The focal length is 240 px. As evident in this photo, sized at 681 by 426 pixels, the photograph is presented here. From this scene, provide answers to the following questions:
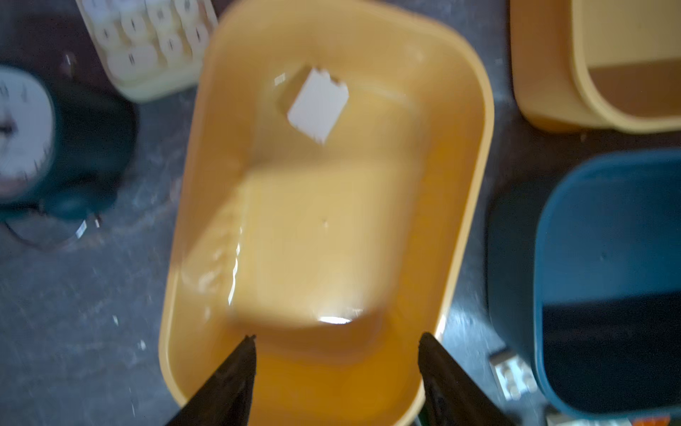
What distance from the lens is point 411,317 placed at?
175mm

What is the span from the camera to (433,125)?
18.3 centimetres

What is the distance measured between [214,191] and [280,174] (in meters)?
0.053

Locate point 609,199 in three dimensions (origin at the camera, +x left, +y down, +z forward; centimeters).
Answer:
(-23.8, -1.0, 20.8)

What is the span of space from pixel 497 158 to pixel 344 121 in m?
0.133

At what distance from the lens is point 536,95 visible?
0.556 ft

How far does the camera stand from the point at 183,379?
14.2cm

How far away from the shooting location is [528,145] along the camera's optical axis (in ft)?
0.664

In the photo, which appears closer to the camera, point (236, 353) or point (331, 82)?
point (236, 353)

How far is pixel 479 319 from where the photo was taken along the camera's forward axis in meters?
0.215

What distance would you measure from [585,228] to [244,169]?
0.294 metres

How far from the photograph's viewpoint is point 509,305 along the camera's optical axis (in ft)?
0.576

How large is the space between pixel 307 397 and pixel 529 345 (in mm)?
152

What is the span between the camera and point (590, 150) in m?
0.207

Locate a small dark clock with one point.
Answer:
(22,125)

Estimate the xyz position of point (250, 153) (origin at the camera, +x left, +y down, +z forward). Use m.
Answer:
(0.067, -0.041, 0.183)

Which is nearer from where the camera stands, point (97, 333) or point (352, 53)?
point (352, 53)

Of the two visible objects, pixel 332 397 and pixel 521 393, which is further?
pixel 521 393

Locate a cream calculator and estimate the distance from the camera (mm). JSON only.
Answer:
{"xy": [148, 45], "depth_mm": 157}
